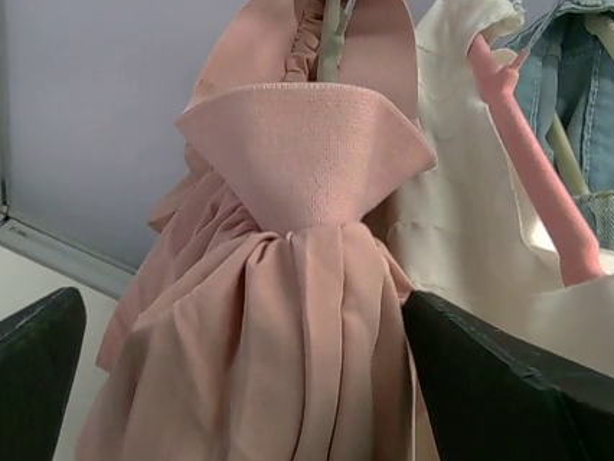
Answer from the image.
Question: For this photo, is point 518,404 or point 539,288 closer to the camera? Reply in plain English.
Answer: Pretty sure it's point 518,404.

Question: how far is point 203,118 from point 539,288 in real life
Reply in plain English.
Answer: Approximately 11.7 centimeters.

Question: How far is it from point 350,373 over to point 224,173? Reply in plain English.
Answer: It comes to 6.8 centimeters.

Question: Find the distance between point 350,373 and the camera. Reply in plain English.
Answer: The camera is 12.5 centimeters from point 350,373.

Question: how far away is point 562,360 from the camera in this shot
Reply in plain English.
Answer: I'd estimate 10.2 centimeters.

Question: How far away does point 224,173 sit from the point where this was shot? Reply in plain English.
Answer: It's 15.9 centimeters away.

